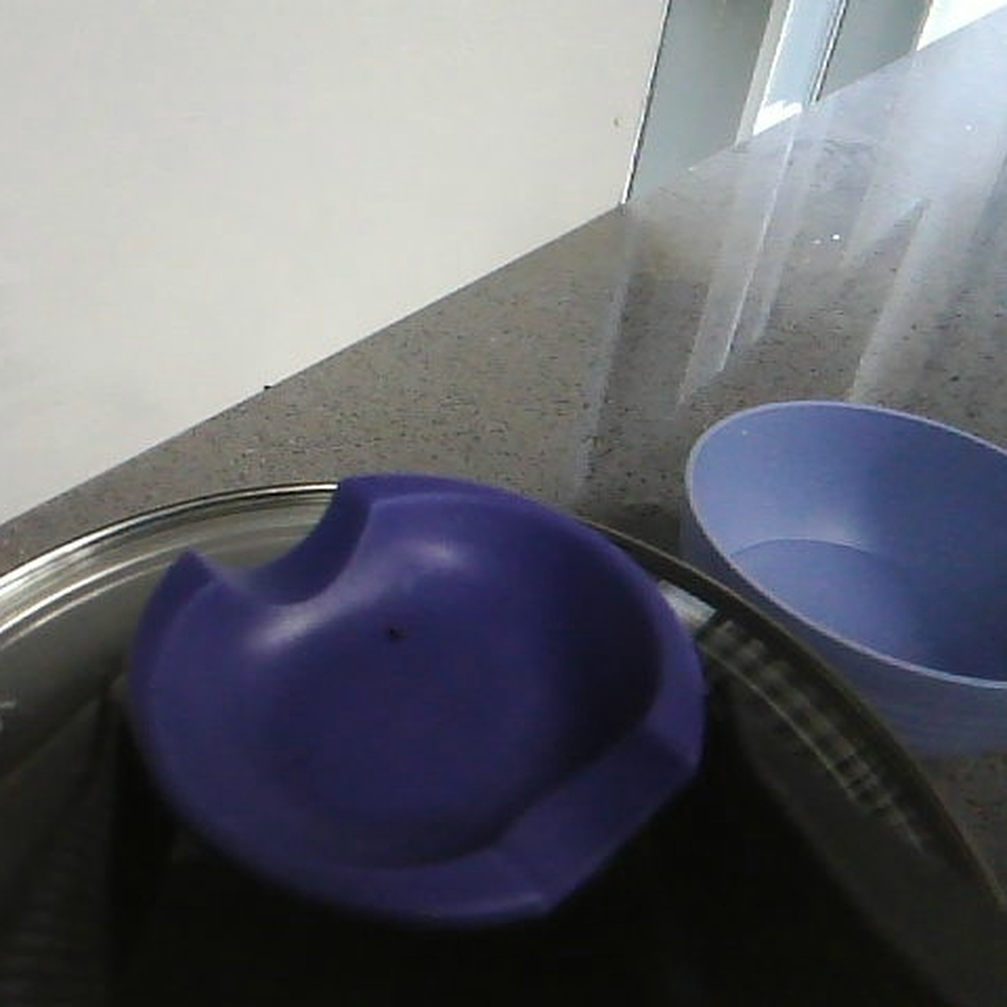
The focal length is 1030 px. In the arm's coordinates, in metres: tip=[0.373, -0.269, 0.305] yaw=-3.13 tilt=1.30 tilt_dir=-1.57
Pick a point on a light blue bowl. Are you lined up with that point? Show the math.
Light blue bowl: pixel (924, 556)
Going straight down, the gripper lands at: (421, 755)
Error right in the picture ≈ 0.205 m
Error up in the picture ≈ 0.229 m
Picture right, in the arm's axes = (cos(yaw), sin(yaw)) = (cos(-3.13), sin(-3.13)) = (-1.000, -0.012)
Picture up, in the arm's axes = (-sin(yaw), cos(yaw)) = (0.012, -1.000)
Move = error right * picture right + error up * picture up = 0.205 * (-1.000, -0.012) + 0.229 * (0.012, -1.000) = (-0.202, -0.231) m
Goal = tip + move = (0.373, -0.269) + (-0.202, -0.231) = (0.171, -0.500) m
Length of the move = sqrt((-0.202)^2 + (-0.231)^2) = 0.307 m
Lined up (within 0.02 m)? 0.307 >= 0.02, so no
